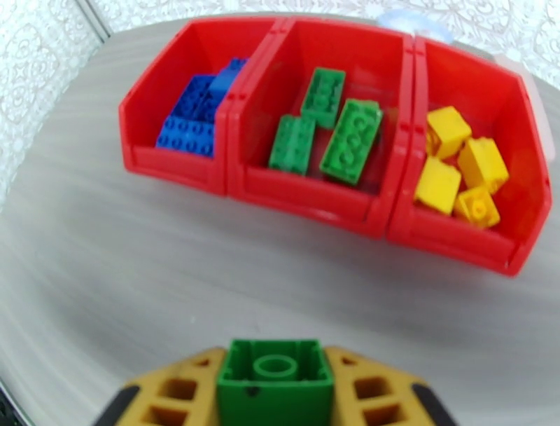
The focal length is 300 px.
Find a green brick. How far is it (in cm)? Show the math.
Position in the image: (349, 140)
Opposite edges: (333, 131), (372, 147)
Size in the image = sqrt((372 - 333)^2 + (147 - 131)^2) = 42 px
True size: about 3.3 cm
Distance = focal length * true size / size in the image = 300 * 3.3 / 42 = 23.6 cm
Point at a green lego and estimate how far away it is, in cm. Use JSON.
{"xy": [274, 400], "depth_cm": 6.3}
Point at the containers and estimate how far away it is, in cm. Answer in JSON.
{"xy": [309, 190], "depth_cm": 19.9}
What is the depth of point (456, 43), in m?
0.305
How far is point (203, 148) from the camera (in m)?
0.233
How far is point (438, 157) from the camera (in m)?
0.227
